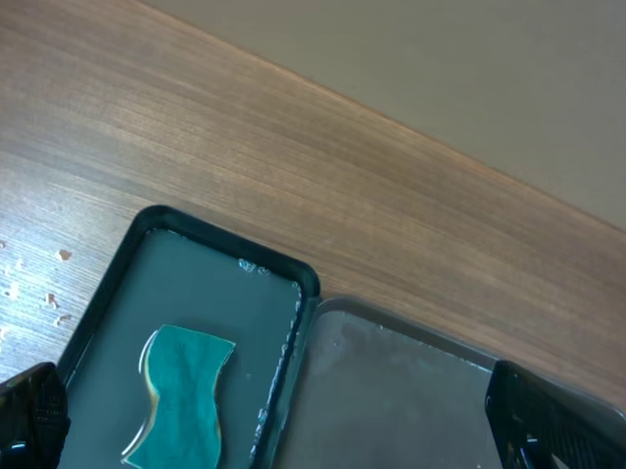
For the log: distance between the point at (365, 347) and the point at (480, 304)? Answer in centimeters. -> 16.2
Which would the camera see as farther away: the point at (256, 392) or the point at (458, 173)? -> point at (458, 173)
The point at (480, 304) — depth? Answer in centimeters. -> 51.1
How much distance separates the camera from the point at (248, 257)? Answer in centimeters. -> 42.9
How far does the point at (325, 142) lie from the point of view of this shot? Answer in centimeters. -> 53.2
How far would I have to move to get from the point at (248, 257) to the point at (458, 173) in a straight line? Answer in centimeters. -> 32.1
